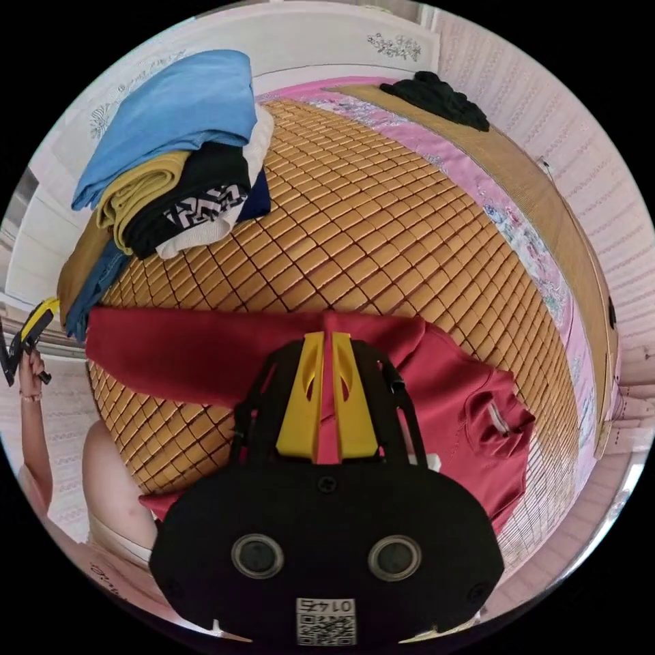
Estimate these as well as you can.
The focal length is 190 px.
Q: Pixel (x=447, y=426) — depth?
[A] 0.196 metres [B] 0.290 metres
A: [A] 0.196 metres
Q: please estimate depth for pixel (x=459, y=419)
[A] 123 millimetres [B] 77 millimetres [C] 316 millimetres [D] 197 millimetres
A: [D] 197 millimetres
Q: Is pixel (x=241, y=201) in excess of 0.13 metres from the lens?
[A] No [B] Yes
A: [B] Yes
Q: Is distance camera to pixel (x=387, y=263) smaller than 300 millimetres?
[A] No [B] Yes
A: [B] Yes
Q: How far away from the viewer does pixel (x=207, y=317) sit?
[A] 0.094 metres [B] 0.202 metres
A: [B] 0.202 metres
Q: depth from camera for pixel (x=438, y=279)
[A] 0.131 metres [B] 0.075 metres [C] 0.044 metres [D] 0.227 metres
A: [D] 0.227 metres
